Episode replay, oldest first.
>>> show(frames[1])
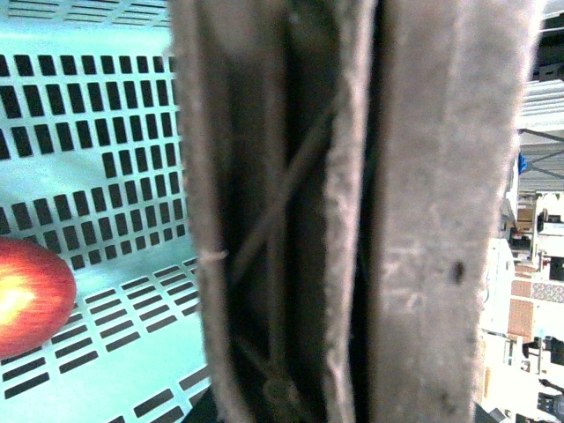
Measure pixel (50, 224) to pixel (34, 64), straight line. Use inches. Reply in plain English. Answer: The direct distance between pixel (50, 224) and pixel (34, 64) works out to 4.1 inches.
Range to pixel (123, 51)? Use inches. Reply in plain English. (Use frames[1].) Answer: The distance between the lens and pixel (123, 51) is 9.8 inches.
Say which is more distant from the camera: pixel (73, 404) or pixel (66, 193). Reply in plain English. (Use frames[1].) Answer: Between pixel (73, 404) and pixel (66, 193), the one lying at greater depth is pixel (66, 193).
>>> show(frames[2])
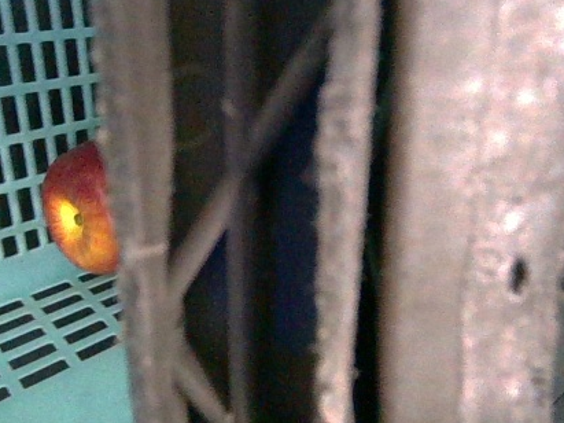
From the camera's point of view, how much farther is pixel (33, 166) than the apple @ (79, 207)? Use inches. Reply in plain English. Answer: From the camera, pixel (33, 166) is more distant than the apple @ (79, 207) by 1.9 inches.
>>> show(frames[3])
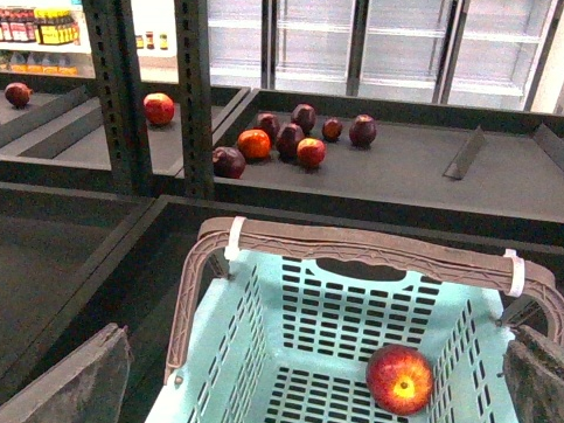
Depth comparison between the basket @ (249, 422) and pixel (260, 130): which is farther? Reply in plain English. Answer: Of the basket @ (249, 422) and pixel (260, 130), the one with the larger depth is pixel (260, 130).
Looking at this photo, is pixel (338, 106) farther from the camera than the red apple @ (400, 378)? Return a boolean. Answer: true
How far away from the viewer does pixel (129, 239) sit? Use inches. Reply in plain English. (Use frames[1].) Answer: The depth of pixel (129, 239) is 11.5 inches.
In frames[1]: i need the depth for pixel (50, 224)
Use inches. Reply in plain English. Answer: Pixel (50, 224) lies at roughly 9.7 inches from the camera.
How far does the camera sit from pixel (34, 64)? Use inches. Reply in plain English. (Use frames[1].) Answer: Relative to the camera, pixel (34, 64) sits at a depth of 8.5 inches.
